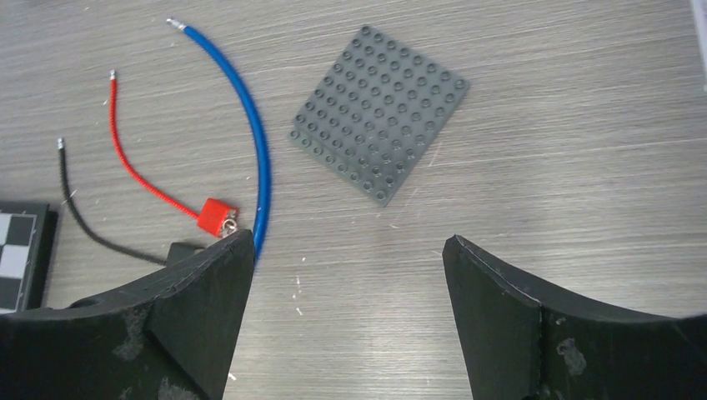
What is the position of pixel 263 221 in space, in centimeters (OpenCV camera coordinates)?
(-9.4, 2.1, 37.1)

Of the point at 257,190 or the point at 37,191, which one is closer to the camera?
the point at 257,190

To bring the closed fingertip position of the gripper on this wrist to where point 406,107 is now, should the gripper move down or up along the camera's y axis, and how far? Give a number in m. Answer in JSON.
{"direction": "up", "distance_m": 0.105}

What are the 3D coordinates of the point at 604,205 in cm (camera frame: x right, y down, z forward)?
(21.9, 0.4, 31.5)

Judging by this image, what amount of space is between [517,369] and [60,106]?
1.919 ft

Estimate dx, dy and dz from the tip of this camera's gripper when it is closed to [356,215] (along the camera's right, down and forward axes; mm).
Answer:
(4, -3, 209)

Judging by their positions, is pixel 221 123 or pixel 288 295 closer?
pixel 288 295

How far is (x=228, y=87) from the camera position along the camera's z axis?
0.413 m

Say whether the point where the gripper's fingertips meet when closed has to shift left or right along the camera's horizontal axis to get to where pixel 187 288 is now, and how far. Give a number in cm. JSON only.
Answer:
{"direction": "left", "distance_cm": 3.9}

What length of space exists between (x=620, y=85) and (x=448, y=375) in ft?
1.010

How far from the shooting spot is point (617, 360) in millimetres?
54

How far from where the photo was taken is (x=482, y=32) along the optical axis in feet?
1.189

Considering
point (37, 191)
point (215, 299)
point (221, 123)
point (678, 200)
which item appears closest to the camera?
point (215, 299)

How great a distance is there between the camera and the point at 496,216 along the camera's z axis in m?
0.332

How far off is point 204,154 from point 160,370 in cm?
36.2

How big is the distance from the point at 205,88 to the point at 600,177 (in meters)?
0.421

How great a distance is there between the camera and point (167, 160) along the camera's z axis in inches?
16.27

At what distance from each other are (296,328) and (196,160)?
0.216 m

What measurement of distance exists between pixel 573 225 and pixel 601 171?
0.056 metres

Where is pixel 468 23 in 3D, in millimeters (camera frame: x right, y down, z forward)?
(116, -182, 367)

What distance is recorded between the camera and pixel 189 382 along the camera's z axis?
9.2cm

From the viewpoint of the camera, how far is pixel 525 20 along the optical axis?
35.5cm

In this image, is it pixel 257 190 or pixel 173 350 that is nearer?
pixel 173 350

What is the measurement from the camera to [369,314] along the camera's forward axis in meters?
0.341

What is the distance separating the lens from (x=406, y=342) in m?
0.331

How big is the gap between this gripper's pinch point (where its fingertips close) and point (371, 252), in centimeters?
20.4

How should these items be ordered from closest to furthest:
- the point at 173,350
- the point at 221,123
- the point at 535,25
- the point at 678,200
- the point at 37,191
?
1. the point at 173,350
2. the point at 678,200
3. the point at 535,25
4. the point at 221,123
5. the point at 37,191
